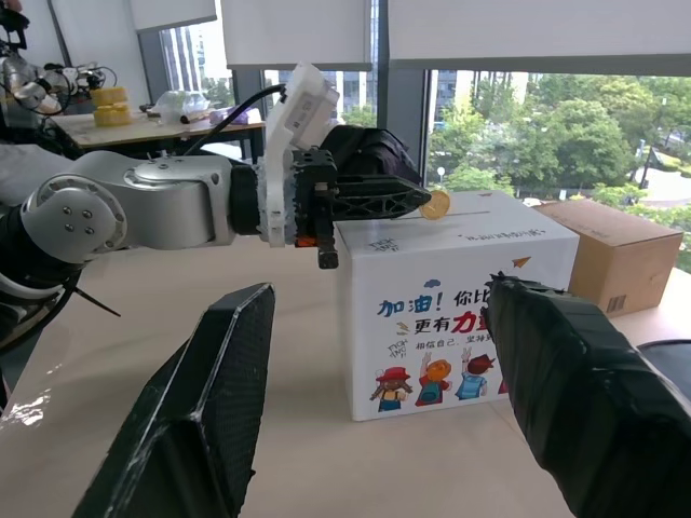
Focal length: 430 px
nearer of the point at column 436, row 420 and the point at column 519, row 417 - The point at column 519, row 417
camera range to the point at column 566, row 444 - 7 cm
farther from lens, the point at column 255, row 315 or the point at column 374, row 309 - The point at column 374, row 309
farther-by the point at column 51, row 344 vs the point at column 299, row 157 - 16 cm
